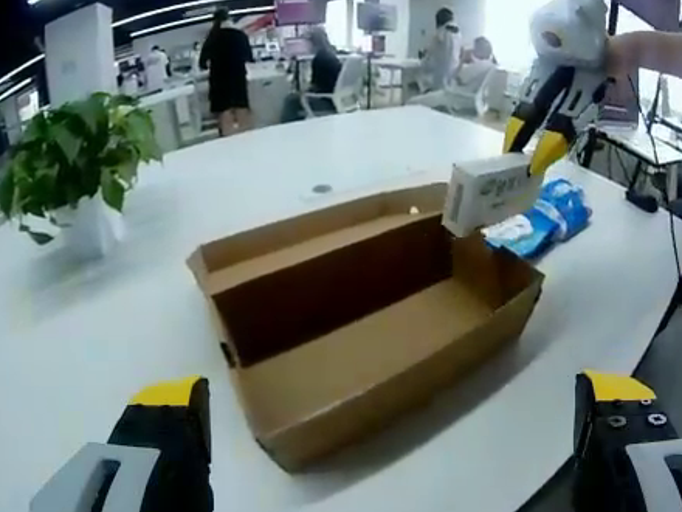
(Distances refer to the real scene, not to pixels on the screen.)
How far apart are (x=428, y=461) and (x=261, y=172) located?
2.252 ft

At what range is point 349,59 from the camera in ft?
7.962

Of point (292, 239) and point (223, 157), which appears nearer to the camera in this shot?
point (292, 239)

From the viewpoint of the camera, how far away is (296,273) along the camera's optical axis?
0.327m

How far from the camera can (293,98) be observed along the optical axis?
2733 mm

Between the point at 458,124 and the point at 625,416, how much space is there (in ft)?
3.722

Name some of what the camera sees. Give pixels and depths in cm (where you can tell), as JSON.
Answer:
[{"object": "white worktop", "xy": [87, 331]}, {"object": "blown-out window", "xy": [529, 20]}, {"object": "shoe box", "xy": [351, 323], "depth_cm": 36.9}]

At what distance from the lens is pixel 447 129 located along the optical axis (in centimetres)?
97.2

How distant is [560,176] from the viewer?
666 millimetres

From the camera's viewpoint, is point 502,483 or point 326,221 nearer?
point 502,483

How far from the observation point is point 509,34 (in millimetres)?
3980

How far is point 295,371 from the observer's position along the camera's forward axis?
1.054ft

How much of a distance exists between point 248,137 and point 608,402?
3.645 feet

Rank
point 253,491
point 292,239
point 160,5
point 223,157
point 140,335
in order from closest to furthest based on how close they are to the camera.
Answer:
point 253,491, point 140,335, point 292,239, point 223,157, point 160,5

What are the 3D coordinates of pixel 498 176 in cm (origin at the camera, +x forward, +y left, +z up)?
(24.7, -13.1, 6.7)

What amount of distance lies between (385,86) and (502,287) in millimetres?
5190

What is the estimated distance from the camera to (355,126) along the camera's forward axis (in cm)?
102.0

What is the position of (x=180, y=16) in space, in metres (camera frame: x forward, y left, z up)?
(4.735, 3.537, 4.672)
